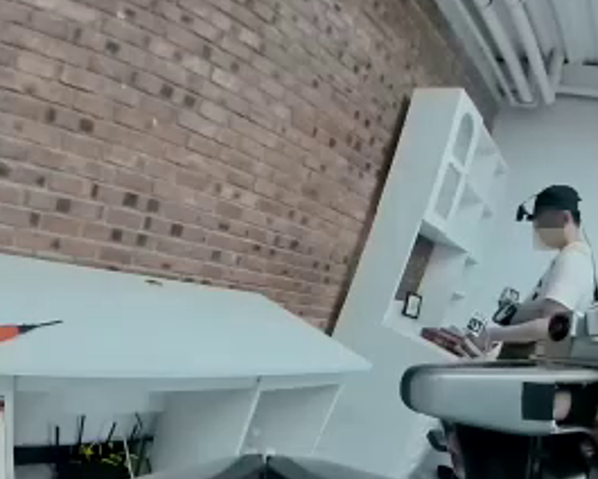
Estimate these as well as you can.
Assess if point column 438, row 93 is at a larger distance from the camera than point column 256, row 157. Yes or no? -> Yes
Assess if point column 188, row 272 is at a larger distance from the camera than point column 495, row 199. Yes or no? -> No
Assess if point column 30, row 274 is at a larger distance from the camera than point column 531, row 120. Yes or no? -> No
